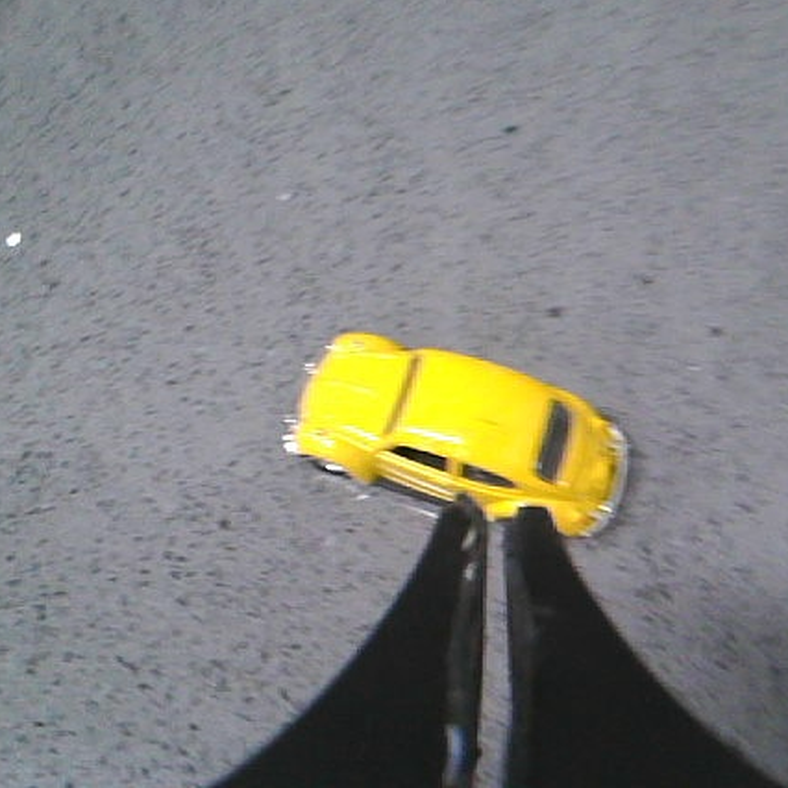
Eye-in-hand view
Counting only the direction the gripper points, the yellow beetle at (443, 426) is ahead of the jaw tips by 5.9 in.
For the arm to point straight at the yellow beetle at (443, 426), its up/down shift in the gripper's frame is 2.2 in down.
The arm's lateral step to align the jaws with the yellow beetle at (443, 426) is 0.5 in to the left.
